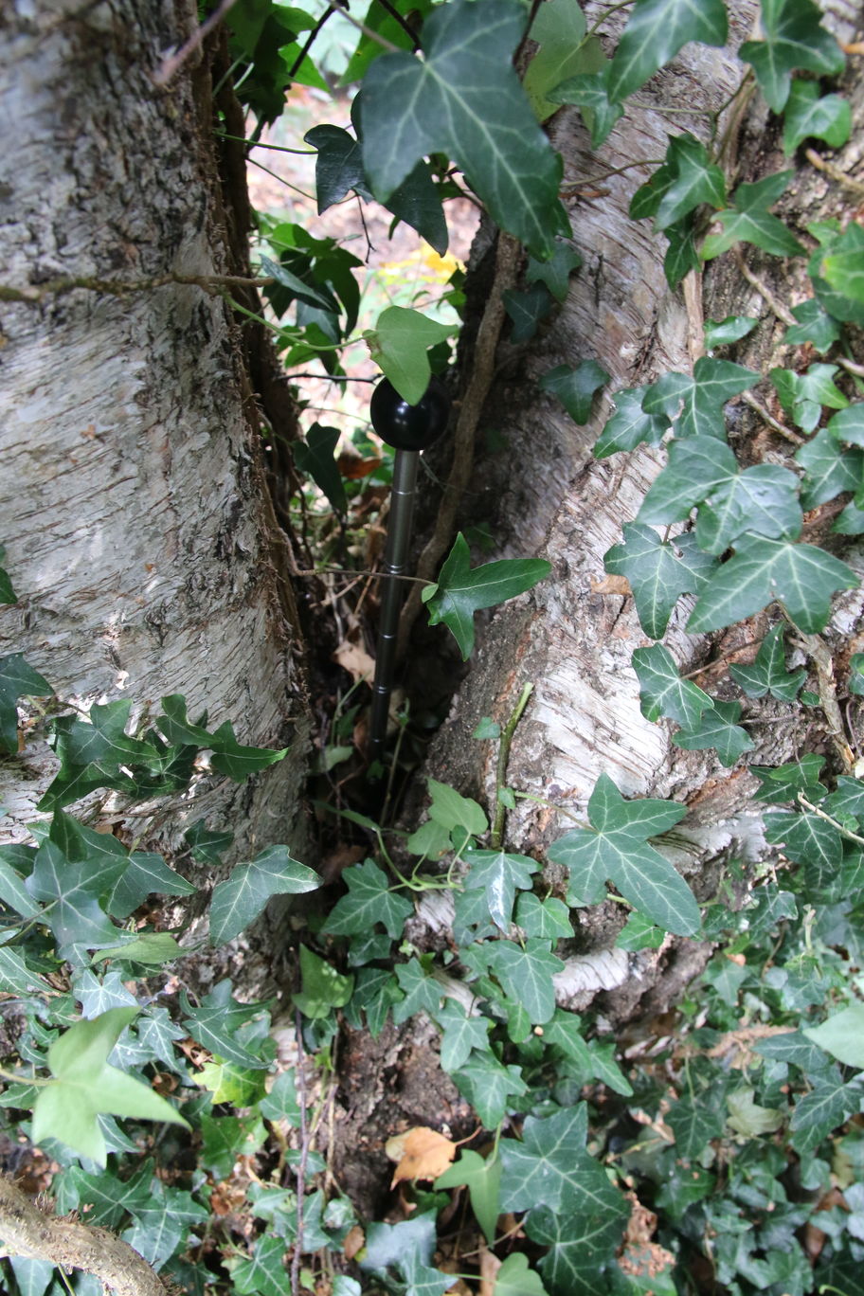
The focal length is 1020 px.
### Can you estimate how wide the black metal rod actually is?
1.1 centimeters

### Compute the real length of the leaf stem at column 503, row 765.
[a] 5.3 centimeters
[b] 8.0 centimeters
b

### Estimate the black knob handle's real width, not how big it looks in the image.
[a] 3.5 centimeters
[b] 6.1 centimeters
a

